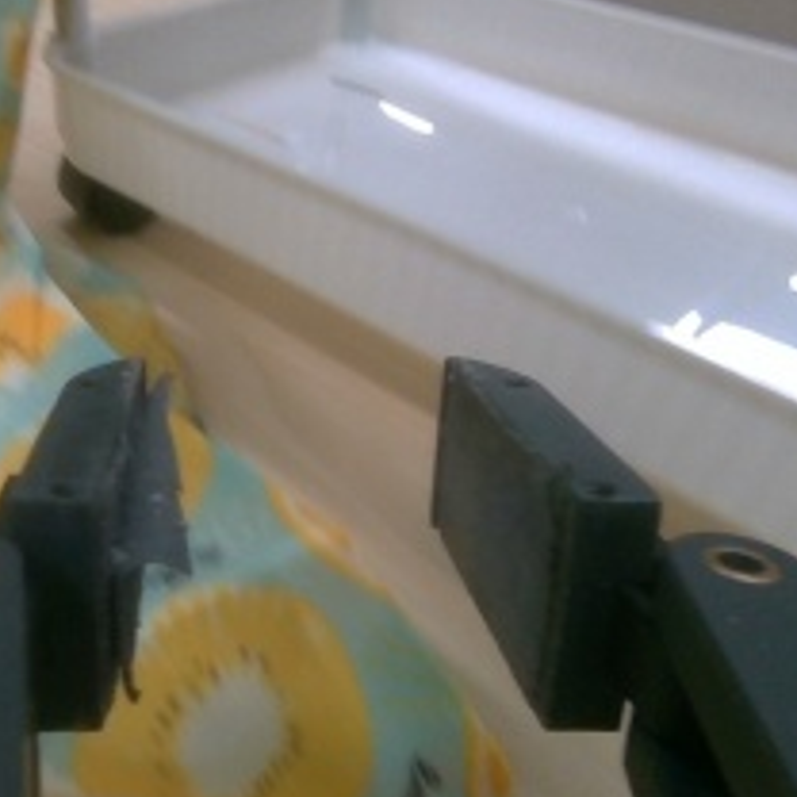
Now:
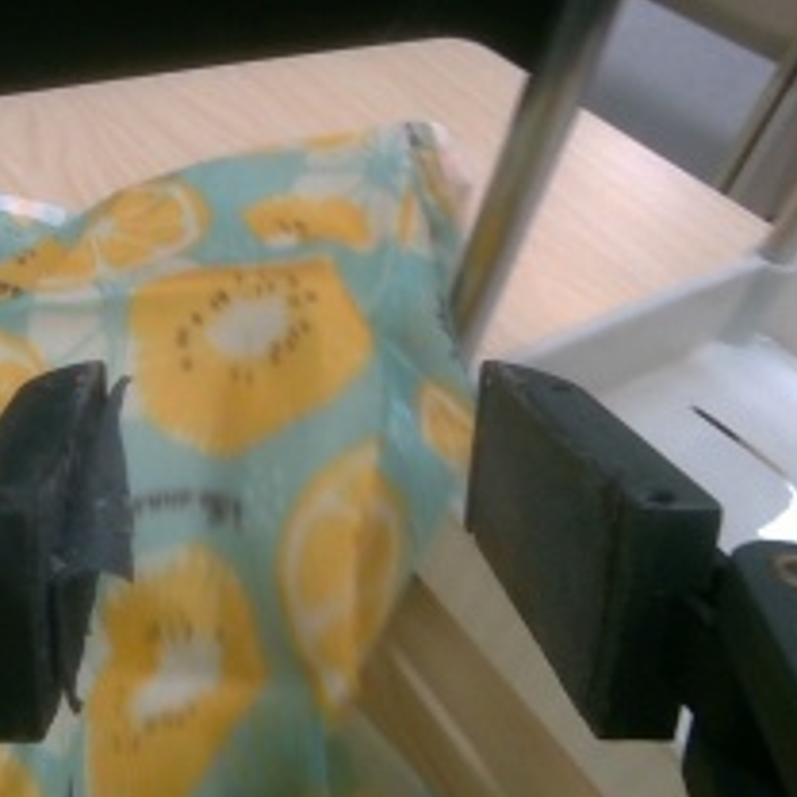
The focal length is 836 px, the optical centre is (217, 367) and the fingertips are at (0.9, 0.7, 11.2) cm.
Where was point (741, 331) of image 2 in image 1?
[356, 31]
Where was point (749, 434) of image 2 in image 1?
[387, 91]
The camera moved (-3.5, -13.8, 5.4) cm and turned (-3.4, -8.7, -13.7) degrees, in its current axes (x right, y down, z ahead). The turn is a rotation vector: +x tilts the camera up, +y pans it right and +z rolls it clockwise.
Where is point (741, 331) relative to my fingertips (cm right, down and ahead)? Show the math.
Same point in image 1: (356, 31)
Lens distortion: small
Without the rotation = (356, 31) rotated by (3.4, 8.7, 13.7) degrees = (584, 17)
Shift in y = 17 - 331 = -314 px
Pixels from centre = 17 - 367 = -350 px
Depth = (focal length · move down - pixels from centre · move ahead) / shift = (836 · (-13.8) - (-350) · 5.4) / (-314) = (-11536.8 - (-1890)) / (-314) = -9646.8 / (-314) = 30.7 cm
Right of the camera ≈ 19.5 cm
Down from the camera ≈ -1.3 cm
Offset = (right, down, depth) - fingertips = (19.5, -1.3, 30.7) - (0.9, 0.7, 11.2) = (18.6, -2.0, 19.5) cm
Between the fingers? no
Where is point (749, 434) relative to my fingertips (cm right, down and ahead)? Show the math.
Same point in image 1: (387, 91)
Lens distortion: small
Without the rotation = (387, 91) rotated by (3.4, 8.7, 13.7) degrees = (601, 87)
Shift in y = 87 - 434 = -347 px
Pixels from centre = 87 - 367 = -280 px
Depth = (focal length · move down - pixels from centre · move ahead) / shift = (836 · (-13.8) - (-280) · 5.4) / (-347) = (-11536.8 - (-1512)) / (-347) = -10024.8 / (-347) = 28.9 cm
Right of the camera ≈ 18.6 cm
Down from the camera ≈ 2.3 cm
Offset = (right, down, depth) - fingertips = (18.6, 2.3, 28.9) - (0.9, 0.7, 11.2) = (17.7, 1.6, 17.7) cm
Between the fingers? no
